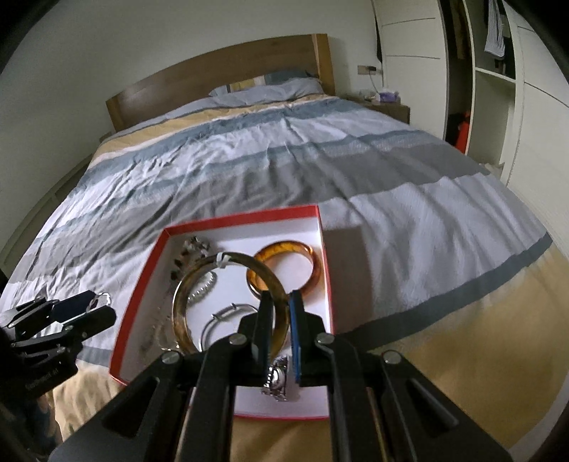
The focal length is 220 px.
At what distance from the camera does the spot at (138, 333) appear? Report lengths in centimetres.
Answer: 18.5 centimetres
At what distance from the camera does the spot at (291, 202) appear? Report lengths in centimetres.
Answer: 30.5 centimetres
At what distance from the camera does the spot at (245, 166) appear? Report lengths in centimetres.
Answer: 44.0 centimetres
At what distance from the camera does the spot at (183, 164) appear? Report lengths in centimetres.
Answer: 56.0 centimetres
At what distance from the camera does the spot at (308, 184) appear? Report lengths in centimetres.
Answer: 34.0 centimetres
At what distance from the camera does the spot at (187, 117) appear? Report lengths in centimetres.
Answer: 108.3 centimetres
